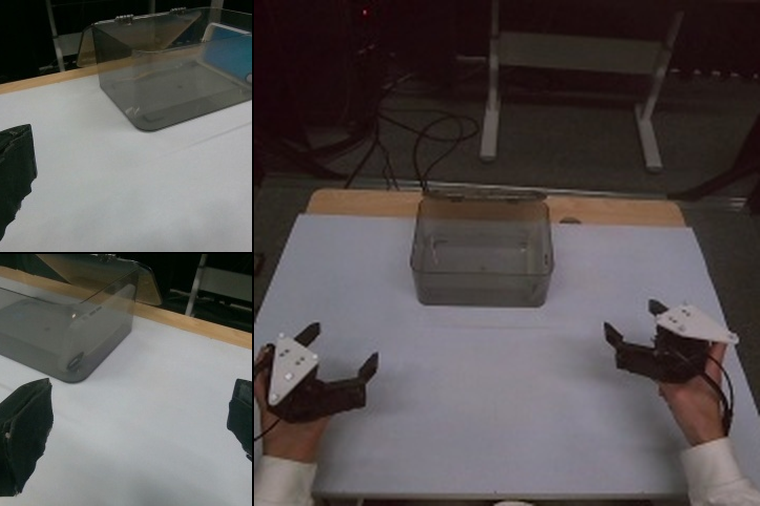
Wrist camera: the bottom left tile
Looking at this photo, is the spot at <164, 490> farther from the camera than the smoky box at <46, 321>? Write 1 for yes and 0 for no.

0

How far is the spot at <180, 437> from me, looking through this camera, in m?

Somewhere near 0.226 m.

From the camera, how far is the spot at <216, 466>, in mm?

Close to 206 mm.

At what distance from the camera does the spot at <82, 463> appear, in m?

It's roughly 0.197 m from the lens.

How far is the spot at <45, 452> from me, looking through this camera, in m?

It's about 0.200 m away.

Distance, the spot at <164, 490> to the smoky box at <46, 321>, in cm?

Looks like 18.7 cm.

